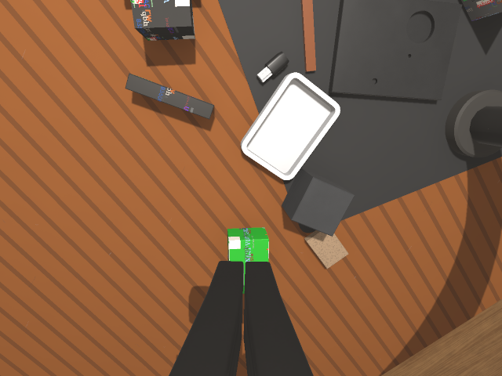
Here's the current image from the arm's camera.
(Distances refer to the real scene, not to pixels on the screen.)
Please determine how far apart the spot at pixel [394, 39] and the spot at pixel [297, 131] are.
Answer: 15.9 centimetres
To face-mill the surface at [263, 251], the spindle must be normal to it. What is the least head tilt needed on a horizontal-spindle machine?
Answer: 89°
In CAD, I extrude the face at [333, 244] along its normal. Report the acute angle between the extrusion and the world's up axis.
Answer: 0°
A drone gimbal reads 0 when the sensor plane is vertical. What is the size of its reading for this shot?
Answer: 73°
